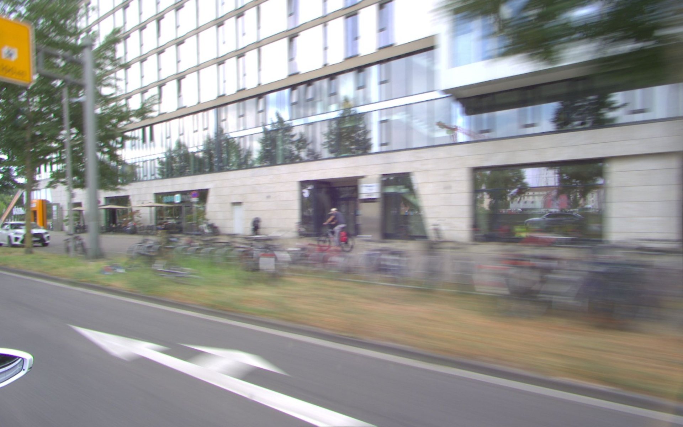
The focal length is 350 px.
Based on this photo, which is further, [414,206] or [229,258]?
[414,206]

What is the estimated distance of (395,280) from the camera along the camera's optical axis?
7.31m

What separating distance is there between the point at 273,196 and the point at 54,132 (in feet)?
41.6

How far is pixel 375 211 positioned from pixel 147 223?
2507cm

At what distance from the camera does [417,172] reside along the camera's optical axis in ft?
62.1

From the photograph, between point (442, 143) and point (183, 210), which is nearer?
point (442, 143)

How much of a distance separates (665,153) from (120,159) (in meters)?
24.3

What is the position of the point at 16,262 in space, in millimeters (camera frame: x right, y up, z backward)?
(-10871, -1373, -11681)

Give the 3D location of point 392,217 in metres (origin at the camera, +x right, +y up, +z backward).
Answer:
(3.04, 0.15, -20.90)

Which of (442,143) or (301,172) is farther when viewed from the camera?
(301,172)

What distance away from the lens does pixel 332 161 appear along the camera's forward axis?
864 inches

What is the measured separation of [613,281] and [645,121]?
13703mm

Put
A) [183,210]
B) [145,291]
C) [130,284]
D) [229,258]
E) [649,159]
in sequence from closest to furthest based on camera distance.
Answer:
[145,291] < [130,284] < [229,258] < [649,159] < [183,210]

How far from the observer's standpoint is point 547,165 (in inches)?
633

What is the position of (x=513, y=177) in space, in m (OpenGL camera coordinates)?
(8.31, 2.00, -16.86)

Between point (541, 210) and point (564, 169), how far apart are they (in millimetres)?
2430

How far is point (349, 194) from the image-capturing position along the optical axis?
2425 centimetres

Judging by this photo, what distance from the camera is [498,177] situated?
1713 centimetres

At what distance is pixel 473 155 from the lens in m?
17.3

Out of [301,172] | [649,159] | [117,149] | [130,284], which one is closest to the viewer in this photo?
[130,284]

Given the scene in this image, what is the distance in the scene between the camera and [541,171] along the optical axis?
16333mm

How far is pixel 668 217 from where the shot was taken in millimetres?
13698

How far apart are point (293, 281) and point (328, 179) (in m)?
15.6
